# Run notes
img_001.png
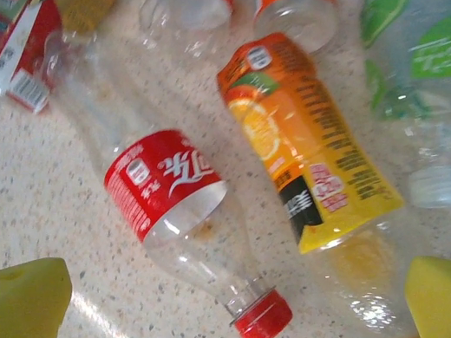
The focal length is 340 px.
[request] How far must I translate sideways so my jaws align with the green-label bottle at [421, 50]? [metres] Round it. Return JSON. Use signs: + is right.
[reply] {"right_m": 0.11}
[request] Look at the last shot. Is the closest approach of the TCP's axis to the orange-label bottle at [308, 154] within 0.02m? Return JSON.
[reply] {"estimate": false}
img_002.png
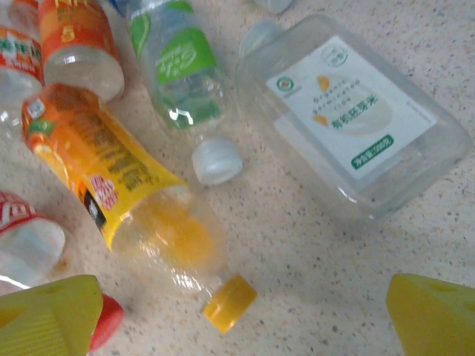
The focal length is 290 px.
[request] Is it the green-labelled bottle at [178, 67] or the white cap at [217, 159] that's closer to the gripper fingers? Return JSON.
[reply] {"estimate": "white cap"}
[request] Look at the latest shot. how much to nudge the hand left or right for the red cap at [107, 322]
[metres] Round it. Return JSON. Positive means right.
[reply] {"right_m": -0.08}
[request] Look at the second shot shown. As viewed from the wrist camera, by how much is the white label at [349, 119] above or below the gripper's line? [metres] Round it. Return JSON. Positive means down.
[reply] {"down_m": -0.03}
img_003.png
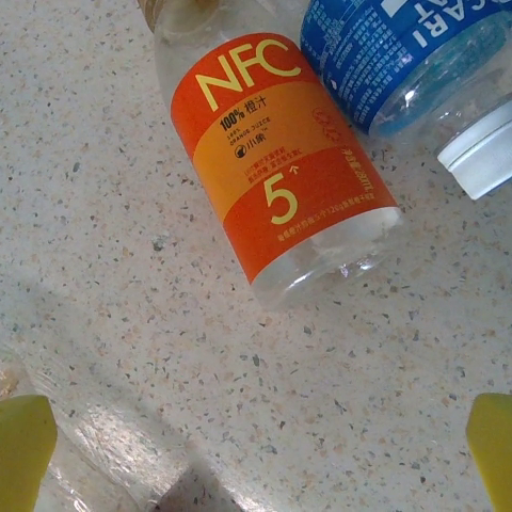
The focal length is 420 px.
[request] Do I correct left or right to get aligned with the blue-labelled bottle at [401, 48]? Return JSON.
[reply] {"estimate": "right"}
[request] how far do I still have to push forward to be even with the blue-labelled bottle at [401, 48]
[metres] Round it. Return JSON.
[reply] {"estimate_m": 0.08}
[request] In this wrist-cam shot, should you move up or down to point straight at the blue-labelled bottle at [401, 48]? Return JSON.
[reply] {"estimate": "up"}
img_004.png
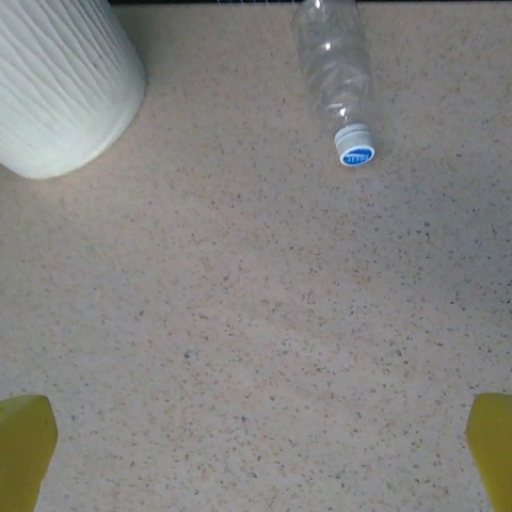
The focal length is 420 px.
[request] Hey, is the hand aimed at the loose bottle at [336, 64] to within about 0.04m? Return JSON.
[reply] {"estimate": false}
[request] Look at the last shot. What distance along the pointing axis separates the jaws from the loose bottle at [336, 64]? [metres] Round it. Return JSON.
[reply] {"estimate_m": 0.32}
